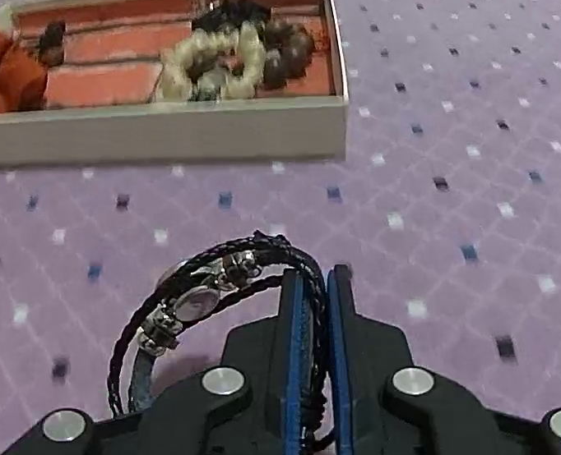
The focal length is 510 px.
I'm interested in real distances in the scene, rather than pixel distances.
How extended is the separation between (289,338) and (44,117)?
0.228 metres

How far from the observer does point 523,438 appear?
6.8 centimetres

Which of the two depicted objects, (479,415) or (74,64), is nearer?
(479,415)

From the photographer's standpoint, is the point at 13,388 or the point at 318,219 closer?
the point at 13,388

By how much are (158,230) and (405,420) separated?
0.181 metres

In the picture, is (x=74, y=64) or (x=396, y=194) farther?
(x=74, y=64)

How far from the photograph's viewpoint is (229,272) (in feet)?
0.443

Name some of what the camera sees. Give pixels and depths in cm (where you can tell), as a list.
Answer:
- tray [111,132]: 26.3 cm
- dark braided bracelet [193,300]

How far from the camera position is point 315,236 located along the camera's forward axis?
0.225 metres

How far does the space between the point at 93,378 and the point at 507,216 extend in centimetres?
18.8

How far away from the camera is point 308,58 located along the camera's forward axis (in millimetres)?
337

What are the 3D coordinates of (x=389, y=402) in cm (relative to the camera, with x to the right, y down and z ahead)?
(1.6, 2.7, 7.4)

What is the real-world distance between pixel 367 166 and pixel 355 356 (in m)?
0.185

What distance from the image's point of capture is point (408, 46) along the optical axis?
0.364m

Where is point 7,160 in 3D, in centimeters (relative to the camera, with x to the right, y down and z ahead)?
(-16.7, -3.6, 27.8)

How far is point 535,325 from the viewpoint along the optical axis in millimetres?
170

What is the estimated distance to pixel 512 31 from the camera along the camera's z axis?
0.376 metres

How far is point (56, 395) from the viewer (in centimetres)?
16.6
